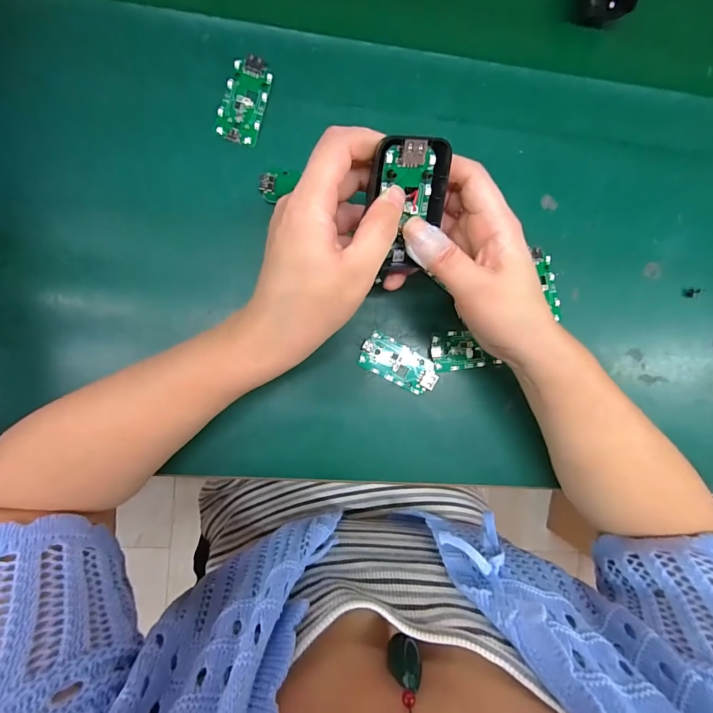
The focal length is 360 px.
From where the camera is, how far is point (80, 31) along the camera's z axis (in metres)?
0.27

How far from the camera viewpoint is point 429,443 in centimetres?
29.4

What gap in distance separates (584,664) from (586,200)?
32.2 centimetres

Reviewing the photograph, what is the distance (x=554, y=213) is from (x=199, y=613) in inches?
15.12

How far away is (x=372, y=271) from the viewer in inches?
7.37

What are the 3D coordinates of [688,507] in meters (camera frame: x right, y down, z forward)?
(0.225, 0.102, 0.245)

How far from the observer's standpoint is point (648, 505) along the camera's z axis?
0.25 m

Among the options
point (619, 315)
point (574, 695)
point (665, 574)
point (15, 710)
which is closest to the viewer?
point (15, 710)

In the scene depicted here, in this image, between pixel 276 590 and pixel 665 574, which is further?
pixel 665 574

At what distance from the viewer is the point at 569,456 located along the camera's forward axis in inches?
10.37

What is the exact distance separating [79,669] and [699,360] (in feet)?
1.52

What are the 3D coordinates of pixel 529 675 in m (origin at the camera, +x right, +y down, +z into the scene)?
(0.081, 0.148, 0.169)

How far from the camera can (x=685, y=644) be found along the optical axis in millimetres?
189

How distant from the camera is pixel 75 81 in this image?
0.27 m

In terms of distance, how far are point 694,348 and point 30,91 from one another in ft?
1.86

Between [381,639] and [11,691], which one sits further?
[381,639]

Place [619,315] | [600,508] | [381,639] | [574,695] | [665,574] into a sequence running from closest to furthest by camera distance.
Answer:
[574,695] < [381,639] < [665,574] < [600,508] < [619,315]

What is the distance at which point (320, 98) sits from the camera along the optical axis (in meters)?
0.28

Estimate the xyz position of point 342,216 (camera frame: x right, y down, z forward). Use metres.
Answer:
(-0.008, -0.084, 0.217)

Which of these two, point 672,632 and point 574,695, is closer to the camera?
point 574,695

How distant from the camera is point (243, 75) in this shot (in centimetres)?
27.4

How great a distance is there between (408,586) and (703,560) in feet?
0.58

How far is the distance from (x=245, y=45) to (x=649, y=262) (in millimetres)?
371
